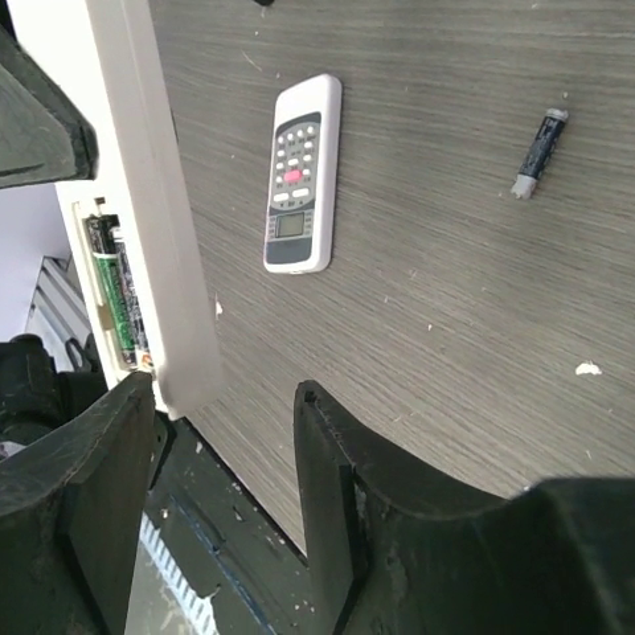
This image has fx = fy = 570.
**Question:** To grab the loose battery at column 540, row 152, do I steer left or right?
**Answer:** right

**Question:** Determine the axial distance between the fingertips and the loose battery at column 540, row 152.
**Answer:** 152 millimetres

